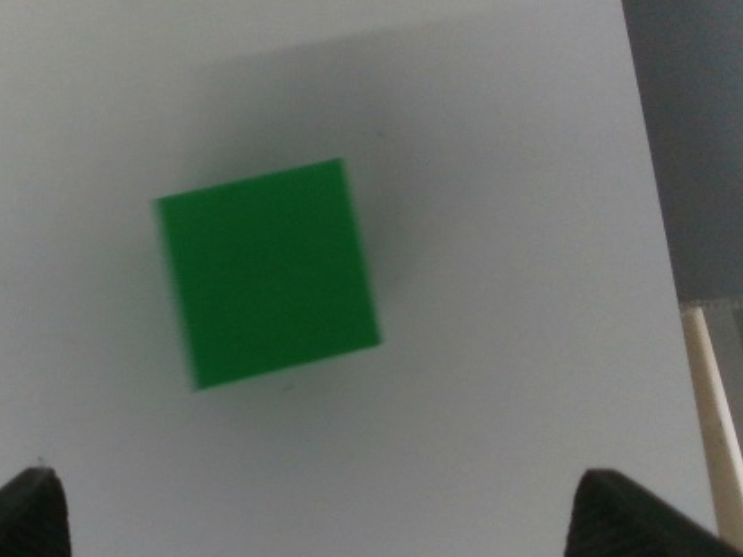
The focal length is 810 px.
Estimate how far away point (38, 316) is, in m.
0.249
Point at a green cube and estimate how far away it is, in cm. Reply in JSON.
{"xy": [269, 271], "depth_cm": 20.4}
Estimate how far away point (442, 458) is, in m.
0.260
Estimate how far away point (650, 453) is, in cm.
26.5
